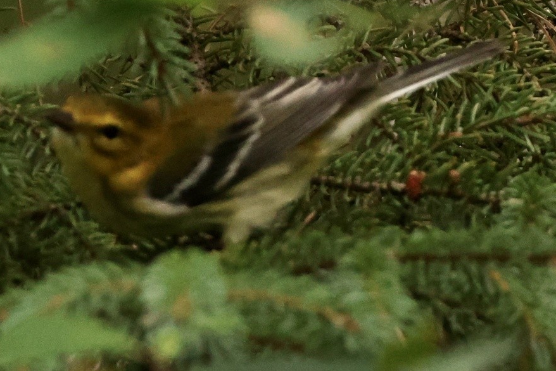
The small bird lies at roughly 0.251 meters from the camera.
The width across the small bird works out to 0.038 meters.
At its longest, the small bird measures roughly 0.114 meters.
